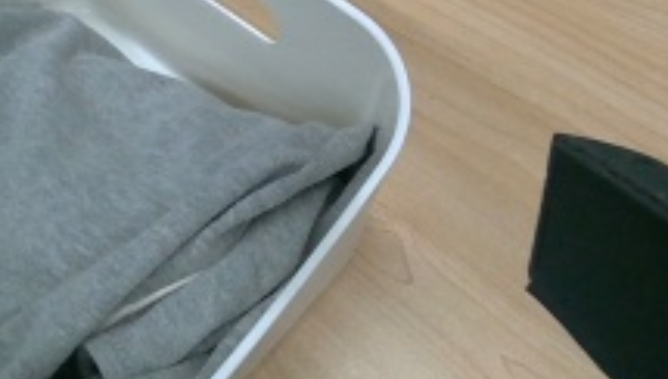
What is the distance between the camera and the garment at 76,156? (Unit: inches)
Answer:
I'd estimate 8.6 inches.
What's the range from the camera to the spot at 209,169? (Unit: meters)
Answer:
Roughly 0.203 meters.
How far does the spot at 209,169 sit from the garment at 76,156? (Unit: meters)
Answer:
Approximately 0.053 meters.
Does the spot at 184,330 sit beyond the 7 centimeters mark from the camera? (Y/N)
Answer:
Y
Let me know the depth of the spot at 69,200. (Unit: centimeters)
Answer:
Depth: 20.5 centimeters.
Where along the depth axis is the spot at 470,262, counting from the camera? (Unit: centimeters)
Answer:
The camera is 26.0 centimeters from the spot at 470,262.
